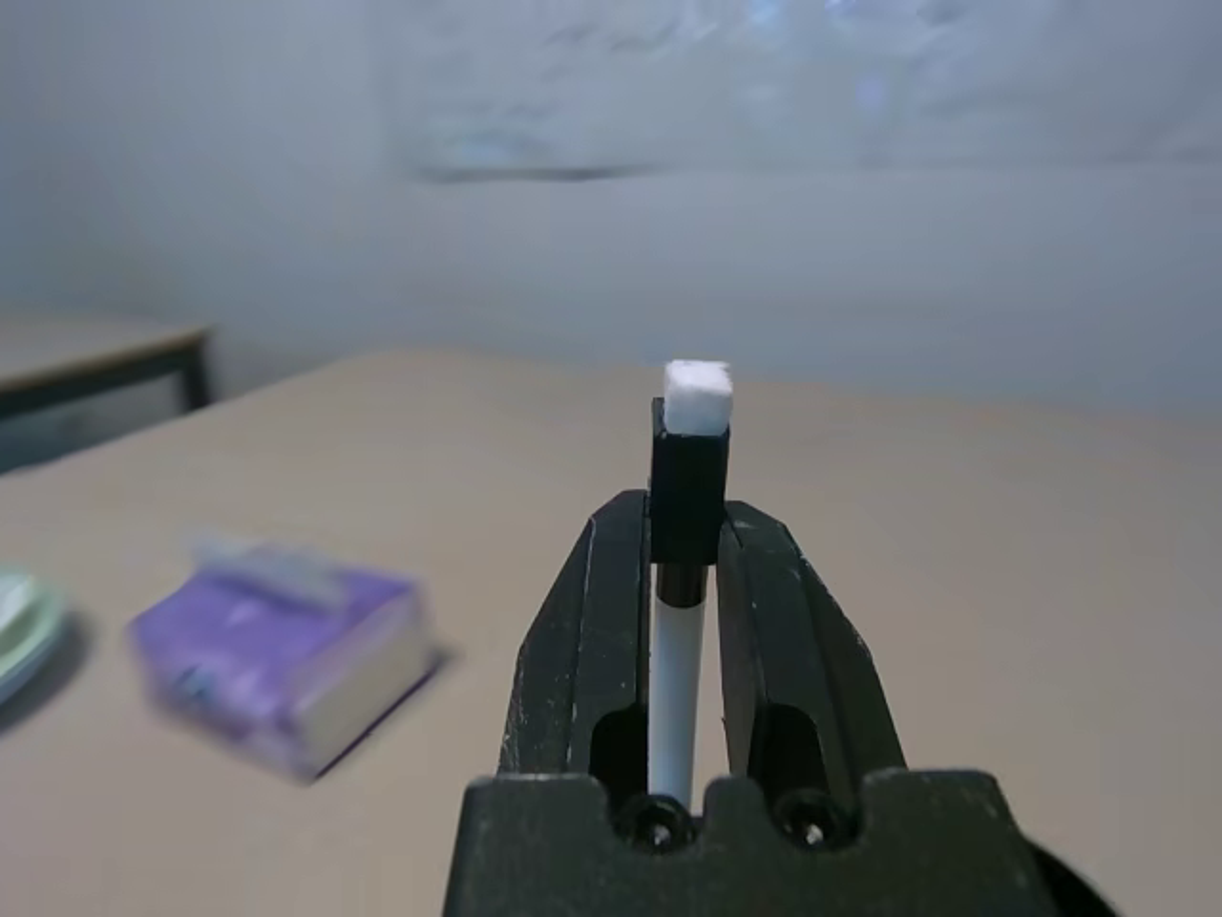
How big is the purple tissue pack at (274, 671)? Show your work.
Physical span: about 14.7 cm
Edge pixels: (144, 674), (433, 669)
Span in pixels = sqrt((433 - 144)^2 + (674 - 669)^2) = 289 px
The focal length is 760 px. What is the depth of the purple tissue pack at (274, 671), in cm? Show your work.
Distance from the camera = focal length * physical span / span in pixels = 760 * 14.7 / 289 = 38.7 cm
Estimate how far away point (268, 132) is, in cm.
168.6
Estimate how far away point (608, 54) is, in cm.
135.5
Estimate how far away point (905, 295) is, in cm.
133.3
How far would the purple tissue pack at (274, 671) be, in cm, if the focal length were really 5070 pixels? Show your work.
Distance from the camera = focal length * physical span / span in pixels = 5070 * 14.7 / 289 = 257.9 cm
